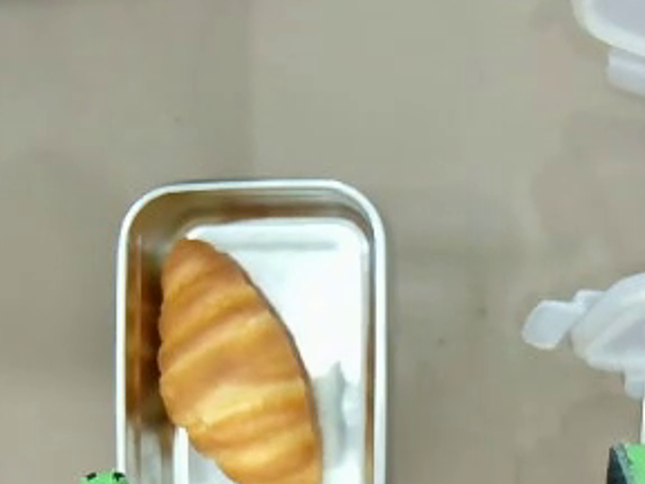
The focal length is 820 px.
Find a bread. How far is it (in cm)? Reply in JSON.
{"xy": [236, 388], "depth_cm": 38.0}
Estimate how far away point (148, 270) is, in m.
0.396
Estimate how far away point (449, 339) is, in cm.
41.8
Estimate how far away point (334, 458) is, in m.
0.422
